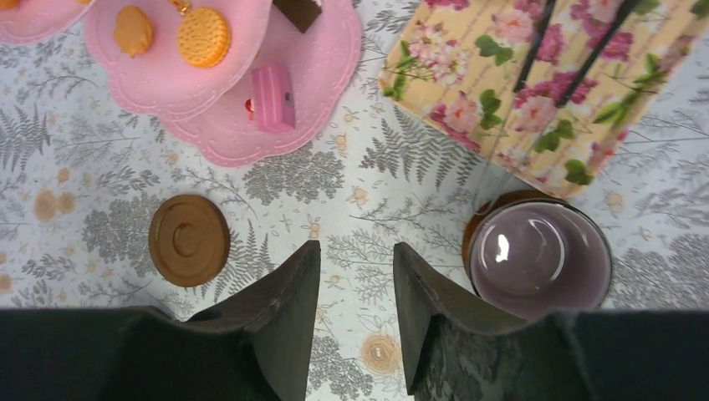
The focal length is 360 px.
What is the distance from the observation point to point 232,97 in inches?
16.14

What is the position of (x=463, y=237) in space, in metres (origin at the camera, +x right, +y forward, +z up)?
(0.099, 0.341, -0.031)

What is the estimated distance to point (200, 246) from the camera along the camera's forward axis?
0.419m

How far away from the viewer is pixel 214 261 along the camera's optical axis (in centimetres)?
41.1

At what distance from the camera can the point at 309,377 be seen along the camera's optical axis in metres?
0.387

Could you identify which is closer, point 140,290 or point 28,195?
point 140,290

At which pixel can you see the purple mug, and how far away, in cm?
[539, 259], 31.4 cm

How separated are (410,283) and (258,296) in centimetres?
3.9

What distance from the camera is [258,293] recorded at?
0.089 meters

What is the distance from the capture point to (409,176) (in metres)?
0.357

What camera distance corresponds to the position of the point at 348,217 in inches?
14.78

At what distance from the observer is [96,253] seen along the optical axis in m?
0.477

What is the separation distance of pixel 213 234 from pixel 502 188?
0.312 metres

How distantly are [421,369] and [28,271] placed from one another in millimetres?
655

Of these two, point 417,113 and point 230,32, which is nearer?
point 230,32

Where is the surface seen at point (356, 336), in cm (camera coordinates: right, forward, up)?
(-0.1, 37.3, -13.6)

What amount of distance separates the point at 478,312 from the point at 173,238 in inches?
17.03

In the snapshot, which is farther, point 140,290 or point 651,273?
point 140,290
